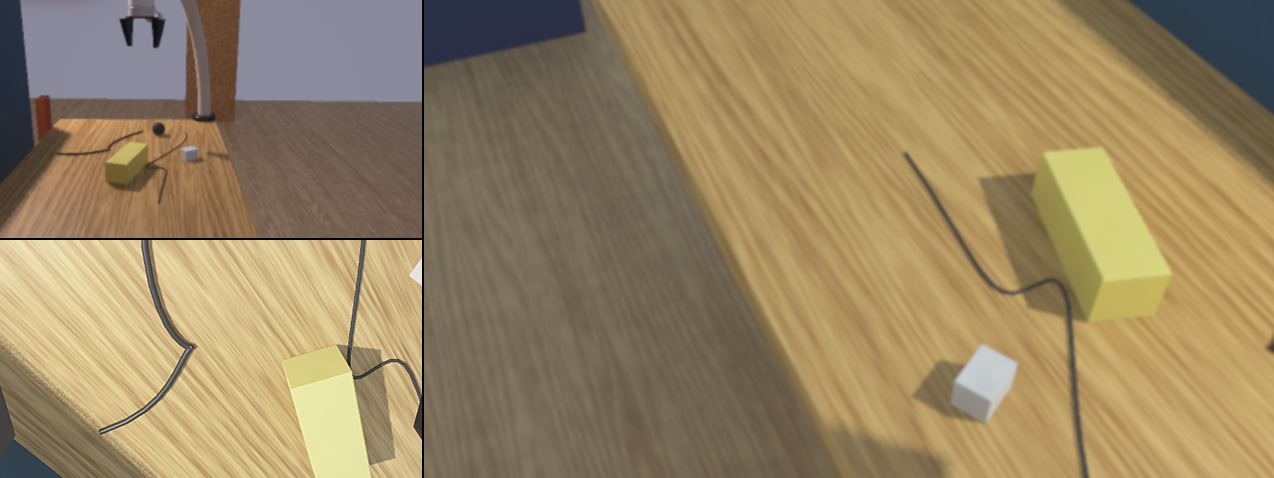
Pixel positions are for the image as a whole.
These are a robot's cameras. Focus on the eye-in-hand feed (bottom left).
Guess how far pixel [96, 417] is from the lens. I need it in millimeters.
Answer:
462 mm
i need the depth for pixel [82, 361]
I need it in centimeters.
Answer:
42.5 cm
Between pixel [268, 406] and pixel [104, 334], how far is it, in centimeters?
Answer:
18.8 cm
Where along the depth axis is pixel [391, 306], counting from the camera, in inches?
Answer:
15.9 in
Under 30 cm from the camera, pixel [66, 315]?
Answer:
no
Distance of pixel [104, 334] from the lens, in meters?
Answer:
0.411 m
